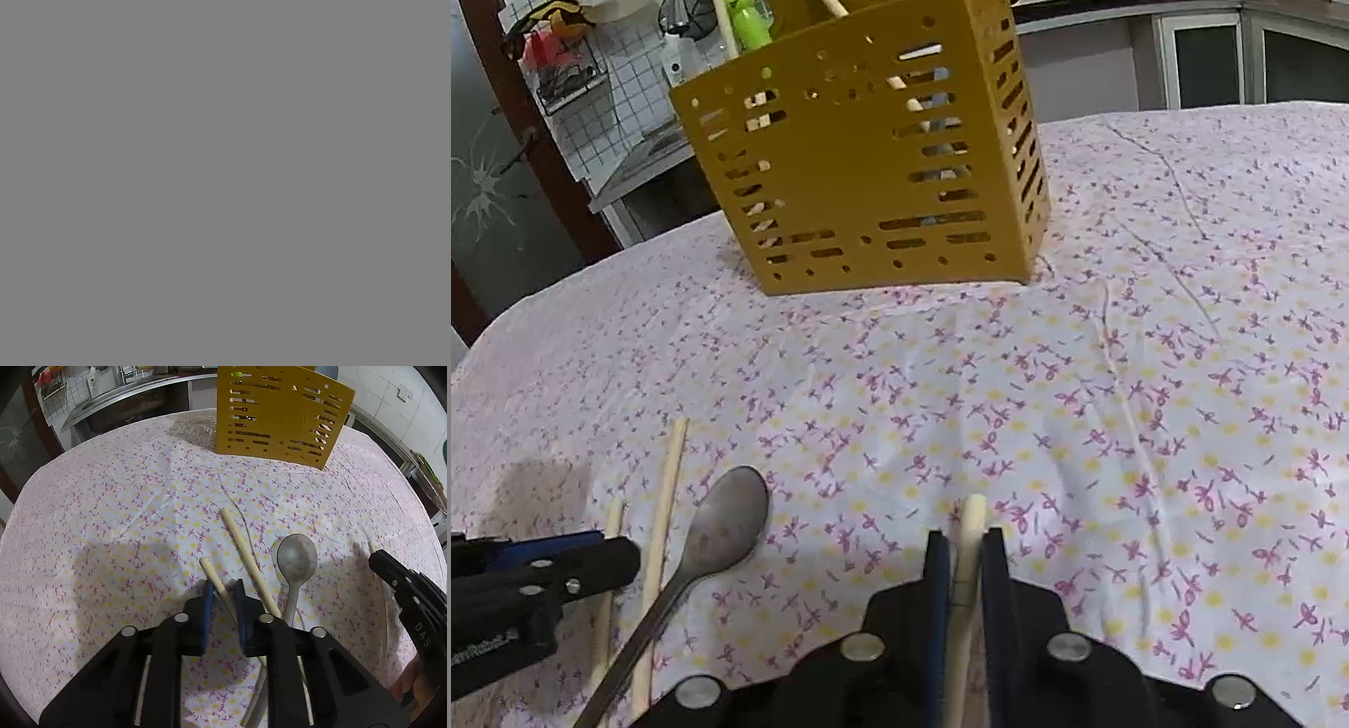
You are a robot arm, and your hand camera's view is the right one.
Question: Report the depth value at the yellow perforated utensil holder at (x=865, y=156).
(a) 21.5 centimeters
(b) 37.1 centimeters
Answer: a

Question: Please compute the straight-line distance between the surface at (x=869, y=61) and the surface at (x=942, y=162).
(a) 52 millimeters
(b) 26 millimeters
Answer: a

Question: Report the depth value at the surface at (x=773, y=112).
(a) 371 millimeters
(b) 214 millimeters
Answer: b

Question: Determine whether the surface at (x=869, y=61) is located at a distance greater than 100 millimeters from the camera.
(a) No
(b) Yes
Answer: b

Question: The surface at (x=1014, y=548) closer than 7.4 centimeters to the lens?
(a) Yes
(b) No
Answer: b

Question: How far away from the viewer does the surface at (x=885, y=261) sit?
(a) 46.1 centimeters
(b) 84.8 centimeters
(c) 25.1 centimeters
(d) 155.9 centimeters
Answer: c

